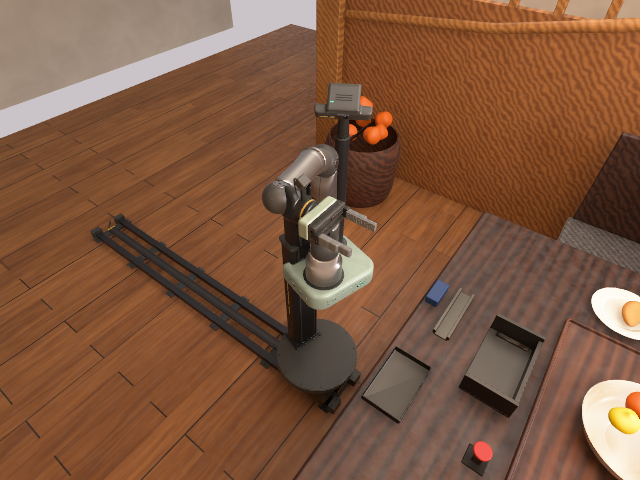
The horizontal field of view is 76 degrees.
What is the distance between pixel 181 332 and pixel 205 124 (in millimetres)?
2548

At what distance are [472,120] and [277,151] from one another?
179.7 cm

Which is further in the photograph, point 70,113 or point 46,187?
point 70,113

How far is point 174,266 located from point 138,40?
13.042ft

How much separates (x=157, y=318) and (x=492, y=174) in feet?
8.375

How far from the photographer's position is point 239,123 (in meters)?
4.312

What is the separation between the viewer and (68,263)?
2877 millimetres

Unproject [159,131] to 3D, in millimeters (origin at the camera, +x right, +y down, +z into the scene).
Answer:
(-1630, -1102, 4179)

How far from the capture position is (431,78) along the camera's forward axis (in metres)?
2.945

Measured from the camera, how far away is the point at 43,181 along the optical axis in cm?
355.6

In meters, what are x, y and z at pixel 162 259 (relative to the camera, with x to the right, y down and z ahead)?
(-1.102, 0.136, 2.879)

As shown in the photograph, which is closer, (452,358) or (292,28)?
(452,358)

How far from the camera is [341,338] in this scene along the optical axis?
7.190 feet

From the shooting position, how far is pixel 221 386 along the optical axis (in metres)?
2.244

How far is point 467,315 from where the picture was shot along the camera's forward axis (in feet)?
5.499

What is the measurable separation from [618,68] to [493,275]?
58.06 inches

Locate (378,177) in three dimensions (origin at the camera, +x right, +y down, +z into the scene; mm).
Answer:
(443, -473, 3116)

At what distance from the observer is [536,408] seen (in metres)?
1.377

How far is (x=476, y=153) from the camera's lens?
120.46 inches

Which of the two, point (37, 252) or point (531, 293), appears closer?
point (531, 293)

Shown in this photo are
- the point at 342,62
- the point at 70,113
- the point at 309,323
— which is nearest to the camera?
the point at 309,323

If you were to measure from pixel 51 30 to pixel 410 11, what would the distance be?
159.50 inches

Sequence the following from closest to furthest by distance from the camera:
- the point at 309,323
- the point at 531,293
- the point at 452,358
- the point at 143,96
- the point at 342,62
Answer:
the point at 452,358
the point at 531,293
the point at 309,323
the point at 342,62
the point at 143,96
